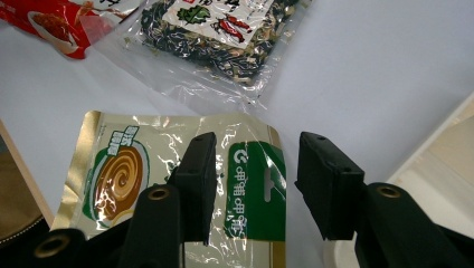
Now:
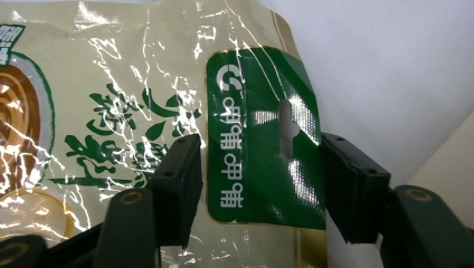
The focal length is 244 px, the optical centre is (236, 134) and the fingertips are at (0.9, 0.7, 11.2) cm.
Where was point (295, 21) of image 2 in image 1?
[281, 130]
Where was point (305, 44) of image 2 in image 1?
[286, 142]
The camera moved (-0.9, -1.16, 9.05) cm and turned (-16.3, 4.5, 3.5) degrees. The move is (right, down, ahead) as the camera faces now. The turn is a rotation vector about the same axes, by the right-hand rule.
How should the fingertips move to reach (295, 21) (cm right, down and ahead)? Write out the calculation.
In image 1: (281, 130)
Lens distortion: small
With the camera's turn undone = (281, 130) rotated by (16.3, -4.5, -3.5) degrees = (260, 56)
Disparity in x = 260 - 295 = -35 px
Pixels from centre = 260 - 236 = 24 px
Depth = (focal length · move right - pixels from centre · move ahead) / disparity = (244 · (-0.9) - 24 · 9.05) / (-35) = (-219.6 - 217.2) / (-35) = -436.8 / (-35) = 12.5 cm
Right of the camera = (x - centre x) · depth / focal length = (295 - 236) · 12.5 / 244 = 3.0 cm
Down from the camera = (y - centre y) · depth / focal length = (21 - 134) · 12.5 / 244 = -5.8 cm
Offset = (right, down, depth) - fingertips = (3.0, -5.8, 12.5) - (0.9, 0.7, 11.2) = (2.1, -6.5, 1.3) cm
Between the fingers? no
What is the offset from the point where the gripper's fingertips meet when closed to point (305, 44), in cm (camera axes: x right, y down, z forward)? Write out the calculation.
In image 1: (286, 142)
Lens distortion: small
With the camera's turn undone = (286, 142) rotated by (16.3, -4.5, -3.5) degrees = (266, 69)
Disparity in x = 266 - 305 = -39 px
Pixels from centre = 266 - 236 = 30 px
Depth = (focal length · move right - pixels from centre · move ahead) / disparity = (244 · (-0.9) - 30 · 9.05) / (-39) = (-219.6 - 271.5) / (-39) = -491.1 / (-39) = 12.6 cm
Right of the camera = (x - centre x) · depth / focal length = (305 - 236) · 12.6 / 244 = 3.6 cm
Down from the camera = (y - centre y) · depth / focal length = (44 - 134) · 12.6 / 244 = -4.6 cm
Offset = (right, down, depth) - fingertips = (3.6, -4.6, 12.6) - (0.9, 0.7, 11.2) = (2.7, -5.3, 1.4) cm
Between the fingers? no
